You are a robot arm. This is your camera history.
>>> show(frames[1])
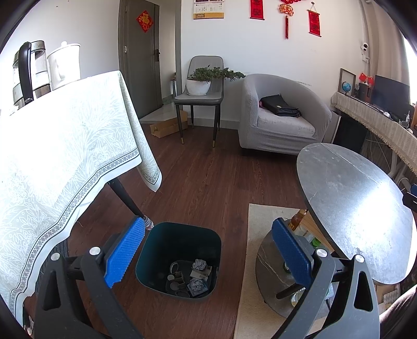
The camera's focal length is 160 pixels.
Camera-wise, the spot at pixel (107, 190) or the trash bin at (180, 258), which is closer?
the trash bin at (180, 258)
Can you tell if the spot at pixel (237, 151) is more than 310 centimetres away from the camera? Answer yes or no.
no
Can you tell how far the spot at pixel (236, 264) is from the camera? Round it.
around 62 centimetres
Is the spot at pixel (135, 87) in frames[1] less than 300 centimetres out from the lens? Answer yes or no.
yes
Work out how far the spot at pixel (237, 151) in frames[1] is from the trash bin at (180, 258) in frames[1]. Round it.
around 102 centimetres
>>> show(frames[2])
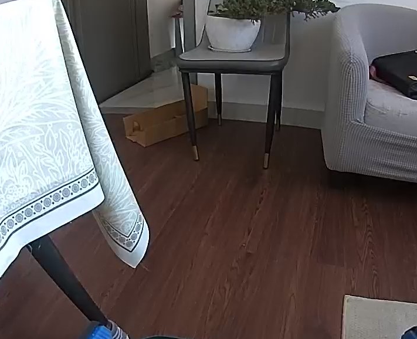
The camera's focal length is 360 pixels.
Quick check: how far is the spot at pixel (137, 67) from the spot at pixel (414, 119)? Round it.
around 217 centimetres
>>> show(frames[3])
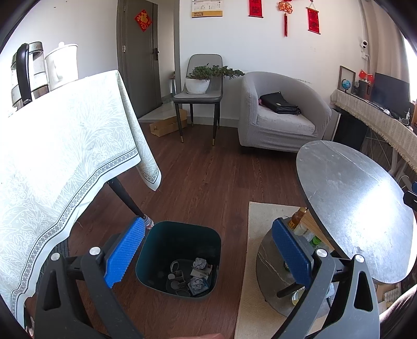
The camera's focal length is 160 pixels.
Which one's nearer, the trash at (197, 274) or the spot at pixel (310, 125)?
the trash at (197, 274)
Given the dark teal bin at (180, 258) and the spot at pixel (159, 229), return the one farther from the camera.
the dark teal bin at (180, 258)
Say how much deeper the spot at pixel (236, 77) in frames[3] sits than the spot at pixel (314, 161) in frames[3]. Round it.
around 106 centimetres
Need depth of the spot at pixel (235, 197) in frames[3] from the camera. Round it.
around 94 centimetres
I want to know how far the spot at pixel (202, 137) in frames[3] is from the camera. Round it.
around 156 centimetres
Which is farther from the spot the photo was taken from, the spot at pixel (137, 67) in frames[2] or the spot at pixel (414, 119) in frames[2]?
the spot at pixel (137, 67) in frames[2]
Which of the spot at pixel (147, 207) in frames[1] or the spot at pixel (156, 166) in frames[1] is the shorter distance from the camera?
the spot at pixel (156, 166) in frames[1]
